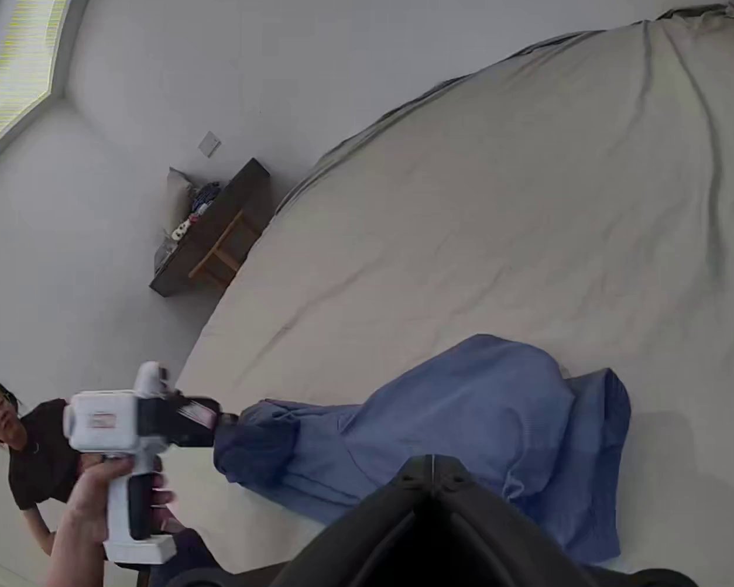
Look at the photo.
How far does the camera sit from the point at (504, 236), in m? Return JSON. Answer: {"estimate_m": 0.378}
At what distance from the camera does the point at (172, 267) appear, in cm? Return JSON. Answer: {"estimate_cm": 165.8}
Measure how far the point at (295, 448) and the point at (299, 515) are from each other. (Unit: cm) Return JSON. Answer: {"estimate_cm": 7.9}
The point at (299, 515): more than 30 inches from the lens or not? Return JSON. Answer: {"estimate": false}
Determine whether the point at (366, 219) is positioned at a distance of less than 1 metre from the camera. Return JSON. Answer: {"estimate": true}
